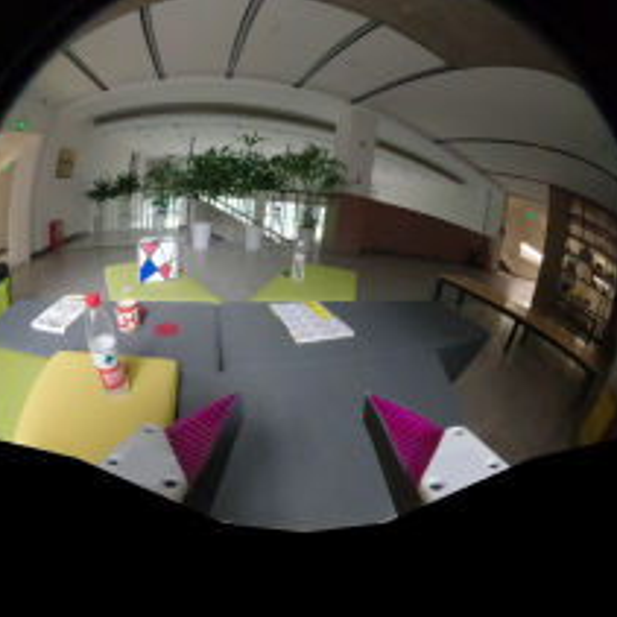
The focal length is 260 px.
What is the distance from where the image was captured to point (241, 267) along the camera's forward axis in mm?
3099

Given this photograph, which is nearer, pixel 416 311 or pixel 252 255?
pixel 416 311

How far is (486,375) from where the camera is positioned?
149.0cm

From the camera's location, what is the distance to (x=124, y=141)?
4785 mm

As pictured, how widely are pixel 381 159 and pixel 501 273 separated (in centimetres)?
602.5

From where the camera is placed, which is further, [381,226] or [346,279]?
[381,226]

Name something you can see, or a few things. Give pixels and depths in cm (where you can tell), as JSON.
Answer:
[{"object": "grey table", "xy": [314, 413], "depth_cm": 55.6}, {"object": "red label", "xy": [112, 378], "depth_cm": 38.2}, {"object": "yellow-green mat", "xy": [80, 413]}]

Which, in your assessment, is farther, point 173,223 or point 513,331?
point 173,223

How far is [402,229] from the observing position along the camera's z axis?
216.36 inches

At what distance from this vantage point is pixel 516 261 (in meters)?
7.054

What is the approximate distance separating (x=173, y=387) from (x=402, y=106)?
506.1cm

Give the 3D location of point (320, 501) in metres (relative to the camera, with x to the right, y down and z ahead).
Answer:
(0.022, 0.332, 0.344)

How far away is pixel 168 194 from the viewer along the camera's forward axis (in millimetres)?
5159

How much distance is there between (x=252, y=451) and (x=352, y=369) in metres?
0.404

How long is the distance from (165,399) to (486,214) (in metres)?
10.214

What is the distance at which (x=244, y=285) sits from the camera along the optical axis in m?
2.541

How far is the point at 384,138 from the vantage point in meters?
5.227

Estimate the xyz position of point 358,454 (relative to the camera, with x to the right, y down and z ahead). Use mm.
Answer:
(102, 298, 452)
